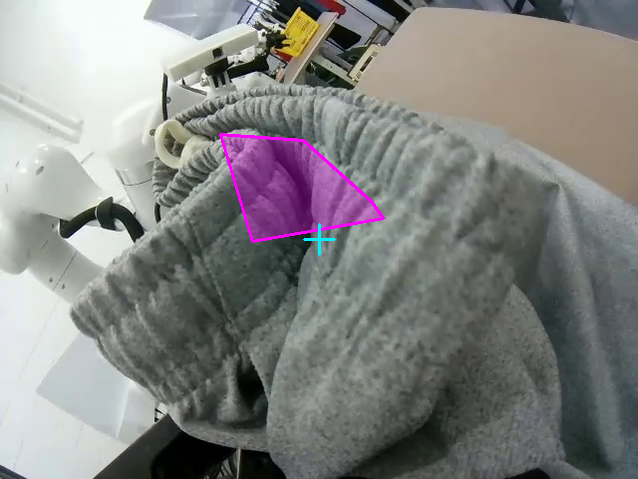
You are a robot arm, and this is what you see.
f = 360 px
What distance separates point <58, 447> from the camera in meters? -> 1.88 m.
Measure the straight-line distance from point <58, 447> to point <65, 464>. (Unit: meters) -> 0.14 m.
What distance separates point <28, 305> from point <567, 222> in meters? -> 3.60 m.
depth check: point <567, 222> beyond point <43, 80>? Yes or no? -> No.
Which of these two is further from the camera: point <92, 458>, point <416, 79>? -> Point <92, 458>.
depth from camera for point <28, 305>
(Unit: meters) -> 2.45 m.
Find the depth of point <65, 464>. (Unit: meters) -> 1.83 m.
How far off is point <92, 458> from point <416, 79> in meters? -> 3.04 m.
